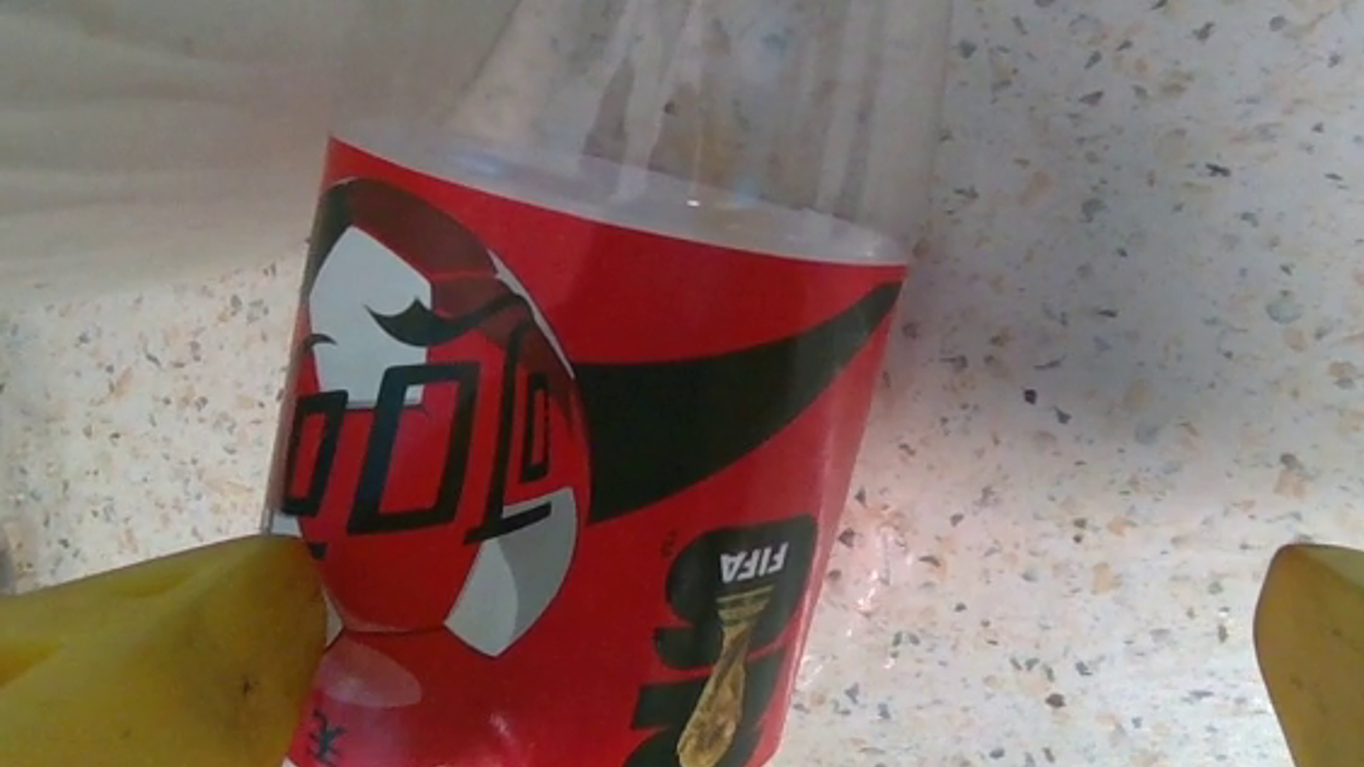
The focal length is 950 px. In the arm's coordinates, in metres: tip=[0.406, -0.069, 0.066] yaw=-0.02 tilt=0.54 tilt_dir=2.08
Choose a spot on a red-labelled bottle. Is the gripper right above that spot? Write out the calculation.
Red-labelled bottle: pixel (557, 489)
Where the gripper would land: (819, 554)
Offset right in the picture ≈ -0.021 m
Offset up in the picture ≈ 0.011 m
Picture right, in the arm's axes = (cos(yaw), sin(yaw)) = (cos(-0.02), sin(-0.02)) = (1.000, -0.020)
Picture up, in the arm's axes = (-sin(yaw), cos(yaw)) = (0.020, 1.000)
Move = offset right × picture right + offset up × picture up = -0.021 × (1.000, -0.020) + 0.011 × (0.020, 1.000) = (-0.021, 0.011) m
Goal = tip + move = (0.406, -0.069) + (-0.021, 0.011) = (0.385, -0.058) m
Length of the move = √((-0.021)² + 0.011²) = 0.024 m
Lined up (within 0.02 m)? 0.024 ≥ 0.02, so no
